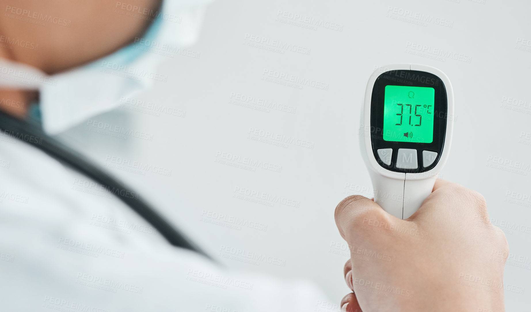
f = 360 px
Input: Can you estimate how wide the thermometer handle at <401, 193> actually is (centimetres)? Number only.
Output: 2.8
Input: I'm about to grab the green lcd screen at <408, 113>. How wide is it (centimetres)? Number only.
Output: 2.5
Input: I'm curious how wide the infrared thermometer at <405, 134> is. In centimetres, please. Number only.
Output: 4.7
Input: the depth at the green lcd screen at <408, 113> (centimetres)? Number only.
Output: 18.6
